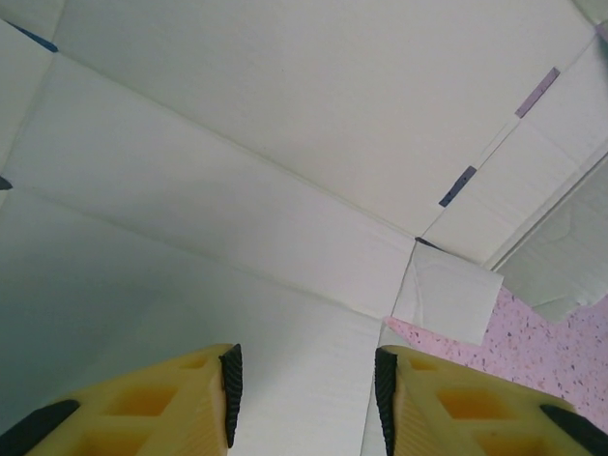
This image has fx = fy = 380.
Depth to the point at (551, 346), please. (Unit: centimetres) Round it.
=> Estimated at 21 cm.
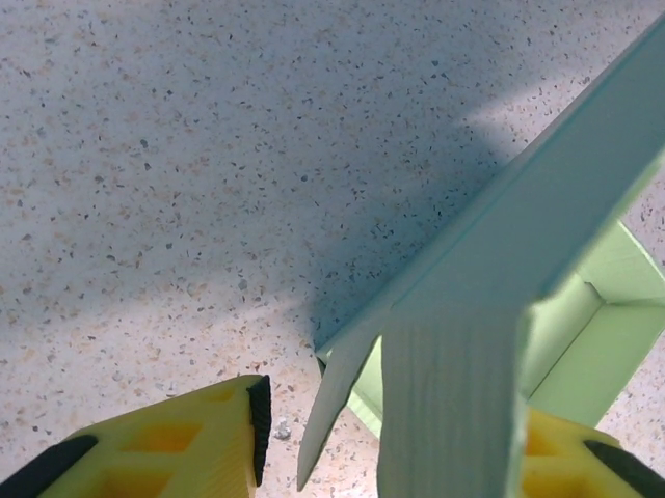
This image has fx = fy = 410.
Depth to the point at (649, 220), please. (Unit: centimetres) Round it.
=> Estimated at 26 cm.
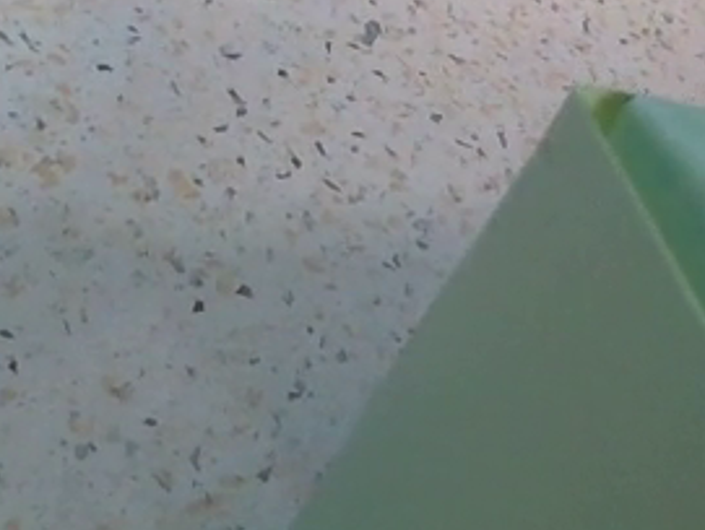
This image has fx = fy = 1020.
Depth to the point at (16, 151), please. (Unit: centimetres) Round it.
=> Estimated at 16 cm.
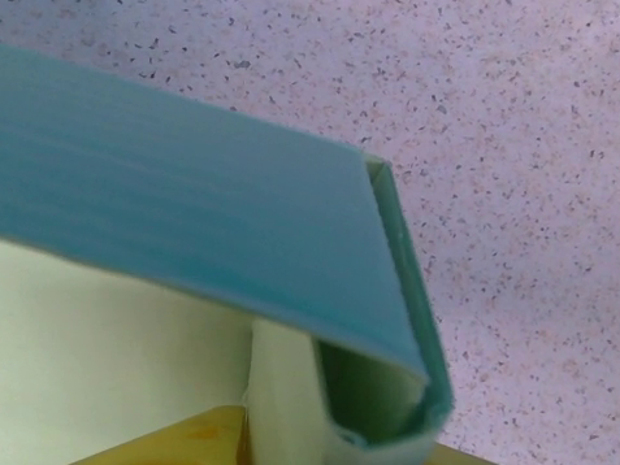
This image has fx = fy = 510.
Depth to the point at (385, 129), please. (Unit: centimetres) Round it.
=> Estimated at 25 cm.
